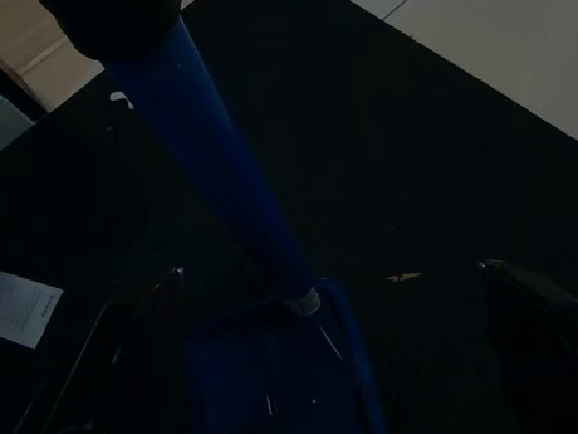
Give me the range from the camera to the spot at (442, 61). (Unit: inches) ~33 in
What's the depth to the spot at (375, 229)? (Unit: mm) ~718 mm
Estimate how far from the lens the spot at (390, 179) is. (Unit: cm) ~75 cm
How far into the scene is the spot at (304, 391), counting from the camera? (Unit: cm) ~65 cm
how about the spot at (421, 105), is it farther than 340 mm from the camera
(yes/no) yes
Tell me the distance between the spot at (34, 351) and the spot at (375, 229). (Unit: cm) ~51 cm
